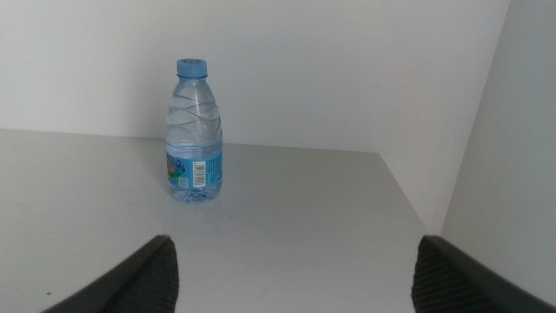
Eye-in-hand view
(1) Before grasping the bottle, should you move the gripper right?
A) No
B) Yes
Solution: A)
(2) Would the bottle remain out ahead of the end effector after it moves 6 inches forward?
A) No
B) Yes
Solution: B)
